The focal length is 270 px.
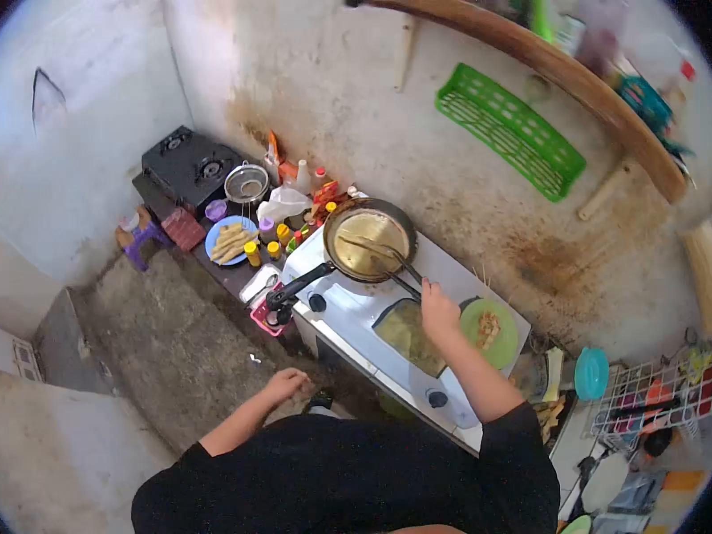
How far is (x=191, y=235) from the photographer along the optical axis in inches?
40.67

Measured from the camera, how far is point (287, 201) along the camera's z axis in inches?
39.85

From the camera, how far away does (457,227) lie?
759 millimetres

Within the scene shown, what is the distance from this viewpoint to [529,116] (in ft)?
1.30

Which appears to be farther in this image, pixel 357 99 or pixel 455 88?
pixel 357 99

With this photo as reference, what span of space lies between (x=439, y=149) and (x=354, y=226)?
0.32m

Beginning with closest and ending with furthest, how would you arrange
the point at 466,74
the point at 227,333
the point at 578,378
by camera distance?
the point at 466,74, the point at 578,378, the point at 227,333

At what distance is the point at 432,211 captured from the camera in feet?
2.55

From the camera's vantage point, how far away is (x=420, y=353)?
0.66 meters

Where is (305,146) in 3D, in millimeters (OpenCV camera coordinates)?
(-185, -453, 945)

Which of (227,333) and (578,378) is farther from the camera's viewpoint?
(227,333)

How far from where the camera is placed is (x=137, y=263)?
1.42 m

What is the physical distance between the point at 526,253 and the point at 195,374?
1.55 m

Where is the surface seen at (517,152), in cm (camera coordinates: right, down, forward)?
(30.7, -21.7, 41.9)

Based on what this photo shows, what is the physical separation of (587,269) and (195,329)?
1.74m

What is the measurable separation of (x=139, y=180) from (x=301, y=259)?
4.645 feet

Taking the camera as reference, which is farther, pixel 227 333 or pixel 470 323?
pixel 227 333

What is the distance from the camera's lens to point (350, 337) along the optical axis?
0.71 meters

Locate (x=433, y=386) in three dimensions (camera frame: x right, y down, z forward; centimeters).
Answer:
(20.6, 30.9, 64.6)

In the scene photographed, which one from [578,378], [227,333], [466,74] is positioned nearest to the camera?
[466,74]

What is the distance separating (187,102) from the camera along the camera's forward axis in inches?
47.40

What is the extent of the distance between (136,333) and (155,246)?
1.904ft

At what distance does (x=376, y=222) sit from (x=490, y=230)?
0.33 meters
